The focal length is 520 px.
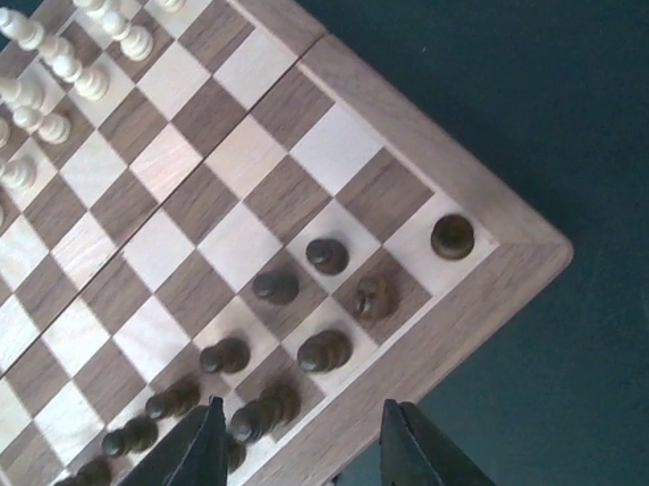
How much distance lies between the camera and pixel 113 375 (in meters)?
0.240

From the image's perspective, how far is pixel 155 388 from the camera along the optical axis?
0.769ft

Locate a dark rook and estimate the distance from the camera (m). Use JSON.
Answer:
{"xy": [452, 235], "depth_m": 0.185}

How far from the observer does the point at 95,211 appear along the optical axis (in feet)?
0.830

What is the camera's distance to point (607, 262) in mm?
224

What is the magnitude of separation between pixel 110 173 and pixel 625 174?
23.7 centimetres

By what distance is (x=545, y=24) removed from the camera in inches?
9.53

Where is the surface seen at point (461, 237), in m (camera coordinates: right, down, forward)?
(0.048, -0.002, 0.184)

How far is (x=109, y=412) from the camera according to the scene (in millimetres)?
238

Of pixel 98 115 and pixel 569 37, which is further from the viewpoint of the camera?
pixel 98 115

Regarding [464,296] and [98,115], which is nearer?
[464,296]

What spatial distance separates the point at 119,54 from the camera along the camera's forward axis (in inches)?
10.31

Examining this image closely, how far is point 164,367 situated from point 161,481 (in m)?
0.184

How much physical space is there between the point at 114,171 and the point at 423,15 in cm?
17.0

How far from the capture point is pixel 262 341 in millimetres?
226

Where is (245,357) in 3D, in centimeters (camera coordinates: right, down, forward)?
(-3.5, 5.0, 22.5)

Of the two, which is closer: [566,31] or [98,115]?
[566,31]

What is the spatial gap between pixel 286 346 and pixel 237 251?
1.90 inches
